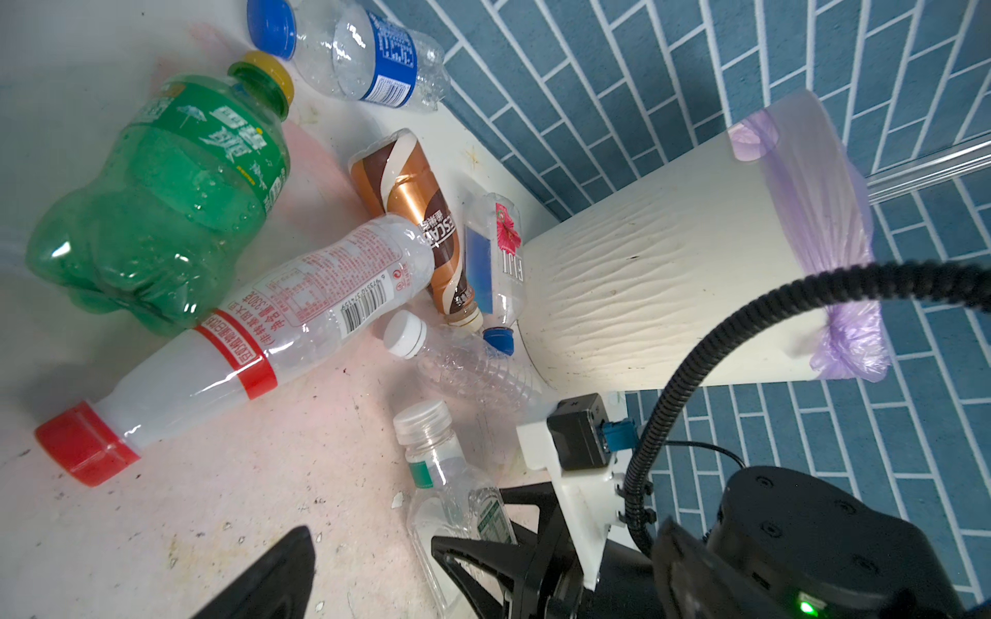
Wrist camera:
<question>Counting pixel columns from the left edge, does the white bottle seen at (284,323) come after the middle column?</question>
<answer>No</answer>
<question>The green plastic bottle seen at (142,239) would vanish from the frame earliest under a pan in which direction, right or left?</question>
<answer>Right</answer>
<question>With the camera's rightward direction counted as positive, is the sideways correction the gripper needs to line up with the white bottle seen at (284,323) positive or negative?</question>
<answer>Negative</answer>
